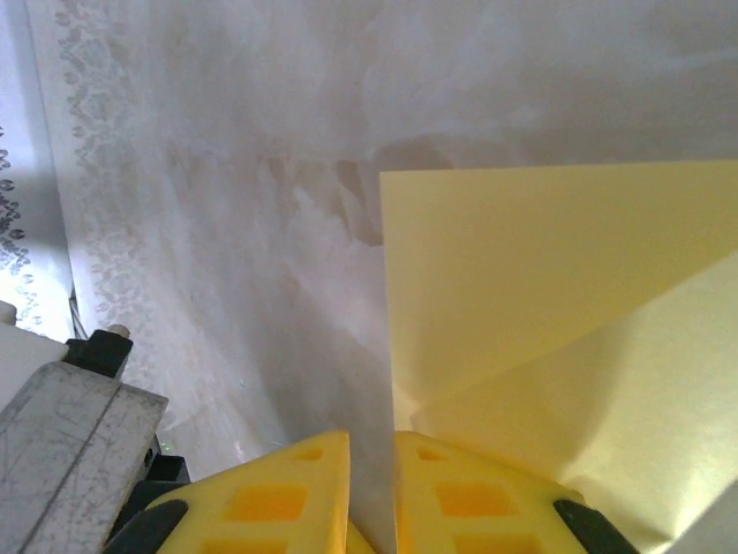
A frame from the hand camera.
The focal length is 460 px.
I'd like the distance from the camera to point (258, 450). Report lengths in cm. 20.4 centimetres
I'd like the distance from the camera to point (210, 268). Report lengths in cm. 20.5 centimetres
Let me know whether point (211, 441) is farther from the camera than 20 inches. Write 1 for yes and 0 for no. 0
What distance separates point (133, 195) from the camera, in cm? 27.8 centimetres
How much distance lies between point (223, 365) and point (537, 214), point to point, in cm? 17.7 centimetres
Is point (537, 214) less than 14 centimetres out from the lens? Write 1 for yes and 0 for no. 1
